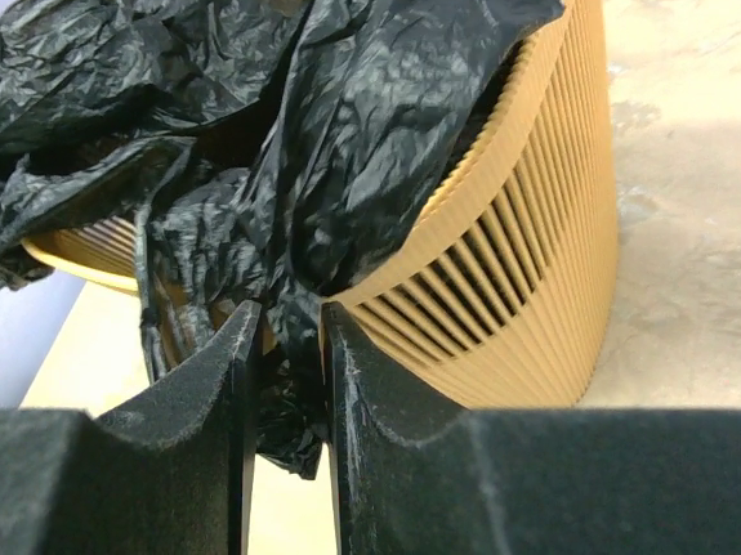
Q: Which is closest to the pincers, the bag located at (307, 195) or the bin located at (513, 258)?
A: bag
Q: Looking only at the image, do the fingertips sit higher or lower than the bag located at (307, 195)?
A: lower
